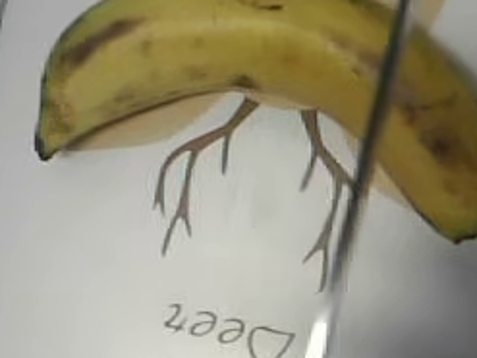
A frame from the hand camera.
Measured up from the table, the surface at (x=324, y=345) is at 0 millimeters.
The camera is 294 millimeters above the table.
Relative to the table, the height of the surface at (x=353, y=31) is 34 millimeters.
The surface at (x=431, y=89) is 32 millimeters above the table.
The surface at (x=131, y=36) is 33 millimeters above the table.
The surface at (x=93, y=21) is 33 millimeters above the table.
